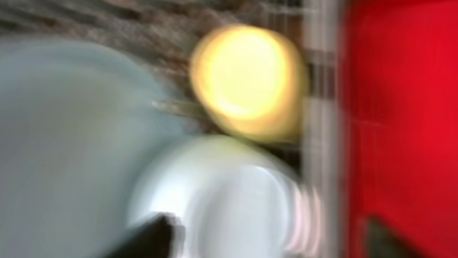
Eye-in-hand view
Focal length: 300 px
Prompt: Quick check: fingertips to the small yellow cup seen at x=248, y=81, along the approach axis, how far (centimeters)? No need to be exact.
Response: approximately 9 centimeters

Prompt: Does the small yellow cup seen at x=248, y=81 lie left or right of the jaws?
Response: left

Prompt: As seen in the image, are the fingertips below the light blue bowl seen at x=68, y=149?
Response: yes

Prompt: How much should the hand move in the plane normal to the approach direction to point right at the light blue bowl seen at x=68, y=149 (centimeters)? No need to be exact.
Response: left by 17 centimeters, then down by 6 centimeters

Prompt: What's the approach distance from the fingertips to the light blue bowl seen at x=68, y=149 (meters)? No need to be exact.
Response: approximately 0.14 meters

